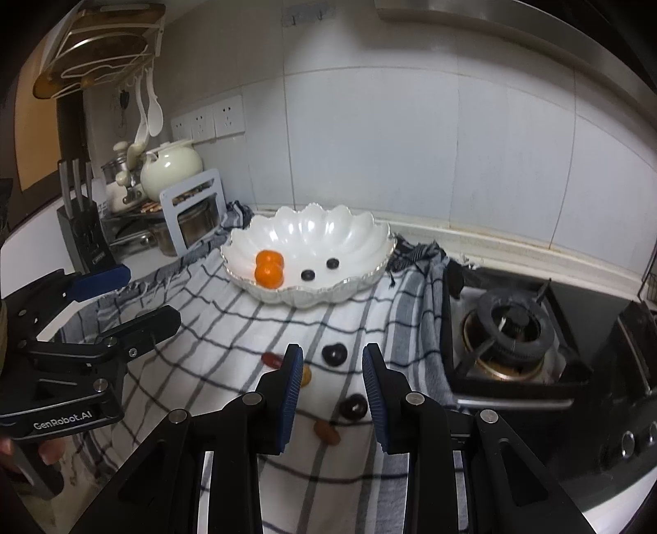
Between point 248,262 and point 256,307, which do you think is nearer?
point 256,307

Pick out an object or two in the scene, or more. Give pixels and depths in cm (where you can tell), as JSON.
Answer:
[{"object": "knife block", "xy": [84, 230]}, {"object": "gas stove", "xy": [509, 329], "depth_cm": 24.9}, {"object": "white scalloped bowl", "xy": [349, 230], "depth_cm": 48.7}]

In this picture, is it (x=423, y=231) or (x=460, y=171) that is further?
(x=423, y=231)

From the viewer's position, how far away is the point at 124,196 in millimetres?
450

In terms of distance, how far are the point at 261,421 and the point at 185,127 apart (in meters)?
0.706

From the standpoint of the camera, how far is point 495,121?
31.1 centimetres

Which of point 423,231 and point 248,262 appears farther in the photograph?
point 423,231

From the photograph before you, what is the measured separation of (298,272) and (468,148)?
38.1 centimetres

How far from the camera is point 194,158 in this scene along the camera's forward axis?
1.506 ft

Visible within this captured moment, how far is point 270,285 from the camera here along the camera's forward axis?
369 mm

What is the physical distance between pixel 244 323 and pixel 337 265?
0.177 m

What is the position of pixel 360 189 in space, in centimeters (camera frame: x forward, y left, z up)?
(48.1, -5.7, 18.7)

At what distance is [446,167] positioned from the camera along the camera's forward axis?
40.0cm

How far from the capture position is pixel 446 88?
0.308m

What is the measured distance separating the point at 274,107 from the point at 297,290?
1.311 feet

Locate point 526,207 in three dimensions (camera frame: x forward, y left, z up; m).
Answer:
(0.377, -0.385, 0.150)

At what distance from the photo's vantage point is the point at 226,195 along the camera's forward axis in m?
0.585

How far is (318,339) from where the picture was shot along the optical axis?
31.0 cm
